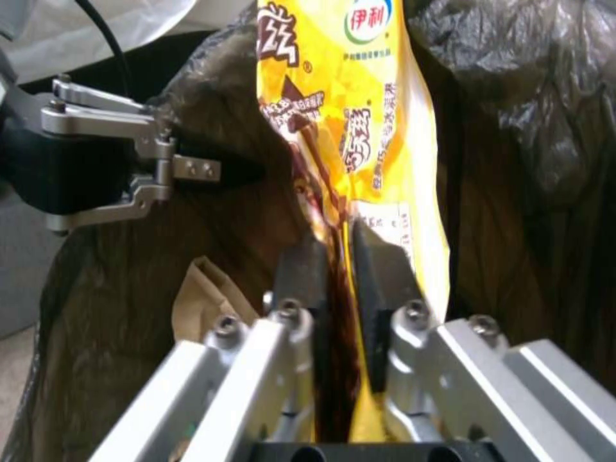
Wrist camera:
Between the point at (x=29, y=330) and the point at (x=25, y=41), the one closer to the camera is the point at (x=25, y=41).
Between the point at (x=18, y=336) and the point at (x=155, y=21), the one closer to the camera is the point at (x=155, y=21).
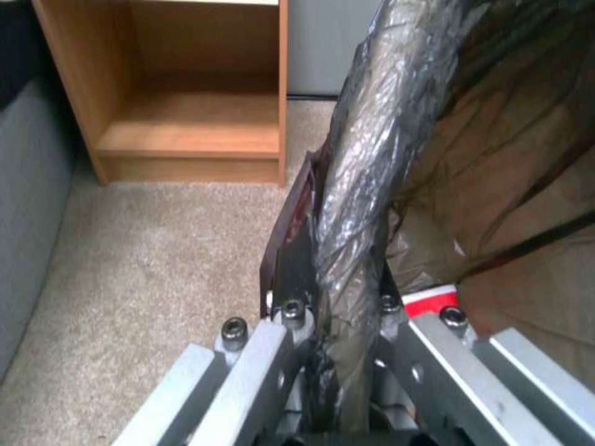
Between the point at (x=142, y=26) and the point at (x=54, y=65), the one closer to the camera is the point at (x=54, y=65).
